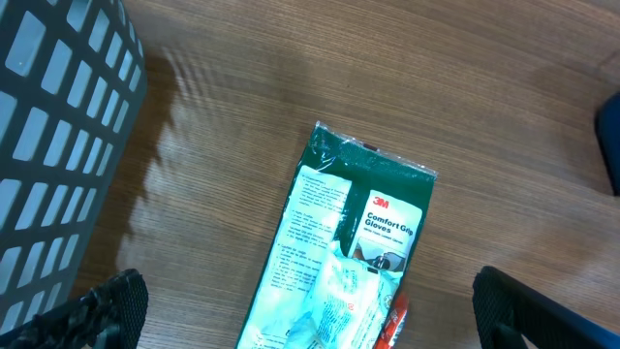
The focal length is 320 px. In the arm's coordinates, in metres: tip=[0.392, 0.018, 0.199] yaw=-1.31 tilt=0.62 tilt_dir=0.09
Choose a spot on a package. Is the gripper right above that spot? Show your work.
Package: at (356, 205)
Going straight down, the gripper lands at: (282, 243)
Error right in the image ≈ 0.068 m
Error up in the image ≈ 0.036 m
Image right, in the arm's axes = (cos(yaw), sin(yaw)) = (cos(-1.31), sin(-1.31)) = (0.258, -0.966)
Image up, in the arm's axes = (-sin(yaw), cos(yaw)) = (0.966, 0.258)
Move = error right · image right + error up · image up = 0.068 · (0.258, -0.966) + 0.036 · (0.966, 0.258) = (0.052, -0.056) m
New position = tip + move = (0.392, 0.018) + (0.052, -0.056) = (0.444, -0.038) m
Length of the move = √(0.052² + (-0.056)²) = 0.076 m
Lined up (within 0.02 m)? 0.076 ≥ 0.02, so no
